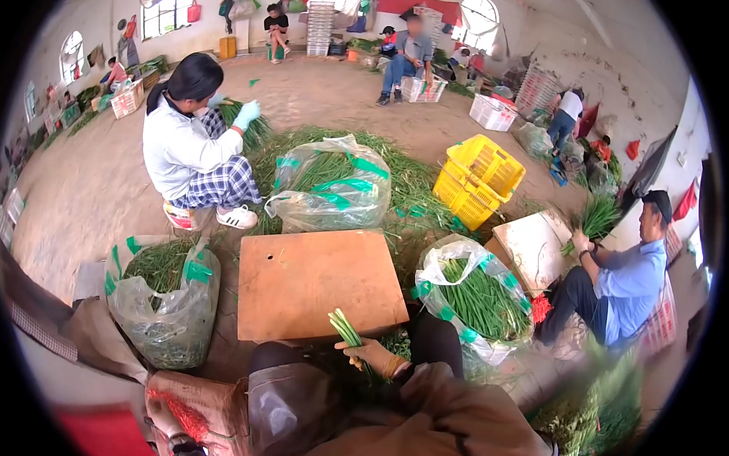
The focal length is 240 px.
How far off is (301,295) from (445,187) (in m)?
1.09

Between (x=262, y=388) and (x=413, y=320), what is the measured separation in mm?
544

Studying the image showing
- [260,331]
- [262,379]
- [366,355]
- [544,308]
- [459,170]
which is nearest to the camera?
[262,379]

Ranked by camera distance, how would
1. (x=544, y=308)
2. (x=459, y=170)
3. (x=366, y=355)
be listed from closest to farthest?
(x=366, y=355) → (x=544, y=308) → (x=459, y=170)

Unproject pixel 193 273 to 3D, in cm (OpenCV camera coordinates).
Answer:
(-62.1, 17.6, 68.7)

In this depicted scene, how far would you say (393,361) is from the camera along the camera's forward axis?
1.518 feet

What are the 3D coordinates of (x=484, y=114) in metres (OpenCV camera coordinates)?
(1.737, -1.593, 2.787)

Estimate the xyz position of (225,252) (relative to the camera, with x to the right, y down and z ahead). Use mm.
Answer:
(-685, 128, 1019)

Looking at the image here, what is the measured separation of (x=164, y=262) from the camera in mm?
685

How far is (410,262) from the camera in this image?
1174mm

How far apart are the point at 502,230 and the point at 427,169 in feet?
2.87

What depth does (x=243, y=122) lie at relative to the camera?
806mm

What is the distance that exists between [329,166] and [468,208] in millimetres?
862

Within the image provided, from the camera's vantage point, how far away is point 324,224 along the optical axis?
3.066ft

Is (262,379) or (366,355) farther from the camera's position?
(366,355)

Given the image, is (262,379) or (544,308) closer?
(262,379)

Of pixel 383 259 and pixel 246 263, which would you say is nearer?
pixel 246 263

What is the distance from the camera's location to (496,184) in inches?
69.58

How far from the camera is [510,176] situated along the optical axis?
163.6cm

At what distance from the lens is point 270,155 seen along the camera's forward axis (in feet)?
4.67

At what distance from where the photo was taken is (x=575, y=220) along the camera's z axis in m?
1.78

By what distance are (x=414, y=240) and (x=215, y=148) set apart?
1.09m

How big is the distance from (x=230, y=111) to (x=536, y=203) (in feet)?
8.80
